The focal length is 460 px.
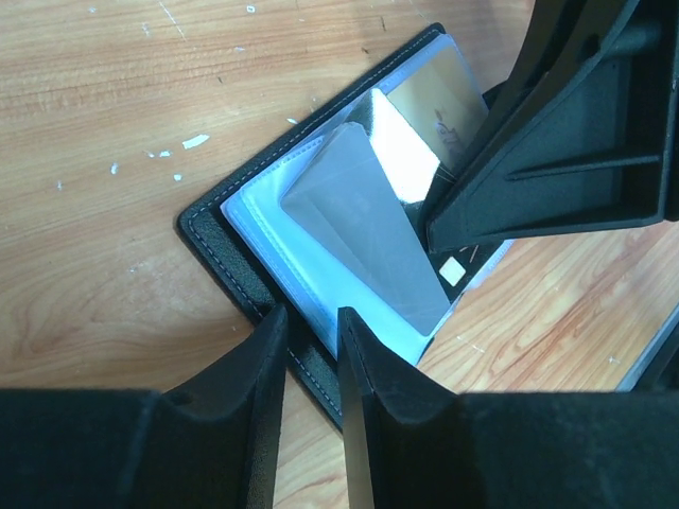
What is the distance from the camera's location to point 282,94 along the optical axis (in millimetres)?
162

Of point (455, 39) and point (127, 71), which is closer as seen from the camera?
point (127, 71)

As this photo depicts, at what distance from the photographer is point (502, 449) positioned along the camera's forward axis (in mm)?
32

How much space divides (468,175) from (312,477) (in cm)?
12.0

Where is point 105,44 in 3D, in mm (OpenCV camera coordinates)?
(-67, -60, 127)

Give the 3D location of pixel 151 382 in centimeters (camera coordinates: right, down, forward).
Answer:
(-5.4, 3.6, 12.7)

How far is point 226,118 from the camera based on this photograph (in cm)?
14.8

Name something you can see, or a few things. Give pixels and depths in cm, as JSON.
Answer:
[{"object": "thin grey plastic card", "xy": [364, 228], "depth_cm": 16.6}]

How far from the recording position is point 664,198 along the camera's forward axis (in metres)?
0.162

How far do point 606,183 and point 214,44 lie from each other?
0.481 ft

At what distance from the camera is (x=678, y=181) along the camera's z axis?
15.8 cm

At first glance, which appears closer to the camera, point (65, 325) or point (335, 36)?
point (65, 325)

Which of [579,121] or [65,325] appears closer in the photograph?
[65,325]

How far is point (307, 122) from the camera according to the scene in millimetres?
166

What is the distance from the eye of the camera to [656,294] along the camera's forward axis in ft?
1.157

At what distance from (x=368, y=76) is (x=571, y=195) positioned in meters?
0.090

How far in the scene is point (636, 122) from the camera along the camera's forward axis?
16.0 cm

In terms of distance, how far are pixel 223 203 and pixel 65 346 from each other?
58 millimetres
